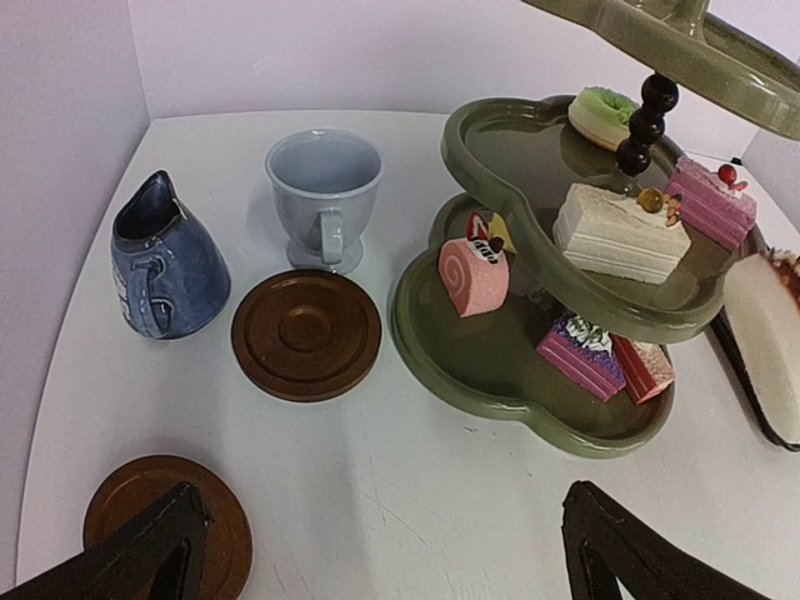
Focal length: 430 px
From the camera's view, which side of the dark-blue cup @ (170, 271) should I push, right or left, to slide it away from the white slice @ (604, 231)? Right.
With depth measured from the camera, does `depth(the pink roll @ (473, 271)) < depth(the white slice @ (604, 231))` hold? No.
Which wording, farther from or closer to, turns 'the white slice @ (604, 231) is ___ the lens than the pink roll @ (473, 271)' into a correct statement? Closer to.
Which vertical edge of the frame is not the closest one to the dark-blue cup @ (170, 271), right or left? Right.
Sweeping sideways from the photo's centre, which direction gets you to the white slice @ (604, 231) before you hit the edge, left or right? Right.
